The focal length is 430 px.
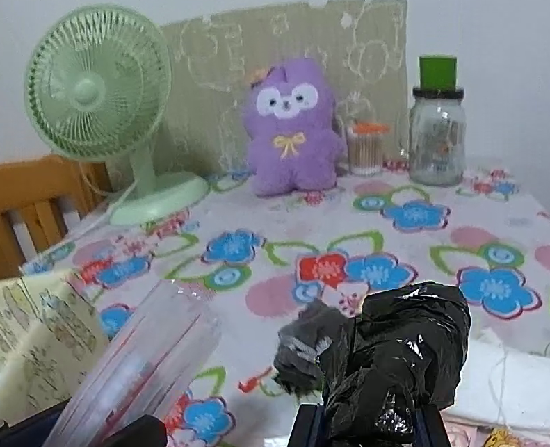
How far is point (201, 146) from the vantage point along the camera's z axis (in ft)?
2.479

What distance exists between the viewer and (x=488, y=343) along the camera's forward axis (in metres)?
0.246

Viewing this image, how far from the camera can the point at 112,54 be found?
0.490 m

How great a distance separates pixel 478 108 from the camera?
65.0 centimetres

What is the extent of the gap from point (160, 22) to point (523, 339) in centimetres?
70.7

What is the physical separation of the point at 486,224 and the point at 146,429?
444mm

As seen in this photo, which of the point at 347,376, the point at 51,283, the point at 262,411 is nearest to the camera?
the point at 347,376

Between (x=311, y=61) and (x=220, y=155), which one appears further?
(x=220, y=155)

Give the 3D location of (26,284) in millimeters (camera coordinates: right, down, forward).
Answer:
(-197, 36, 293)

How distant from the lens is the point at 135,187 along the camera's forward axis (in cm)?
65.5

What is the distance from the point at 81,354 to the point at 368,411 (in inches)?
9.60

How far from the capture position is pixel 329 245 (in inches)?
18.01

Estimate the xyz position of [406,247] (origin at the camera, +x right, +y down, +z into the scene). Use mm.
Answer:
(136, 23, 430)

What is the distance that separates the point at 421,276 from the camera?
14.83 inches

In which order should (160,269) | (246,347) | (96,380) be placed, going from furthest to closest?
(160,269), (246,347), (96,380)

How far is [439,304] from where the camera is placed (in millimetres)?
122

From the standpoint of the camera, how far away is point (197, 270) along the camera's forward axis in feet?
1.500

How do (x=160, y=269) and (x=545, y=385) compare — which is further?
(x=160, y=269)

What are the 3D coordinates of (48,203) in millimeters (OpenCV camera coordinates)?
(-472, -63, 803)

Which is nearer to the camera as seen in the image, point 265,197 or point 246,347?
point 246,347

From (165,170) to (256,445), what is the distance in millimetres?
623

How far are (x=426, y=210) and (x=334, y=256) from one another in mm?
151

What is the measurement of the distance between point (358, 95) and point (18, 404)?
63.8 centimetres
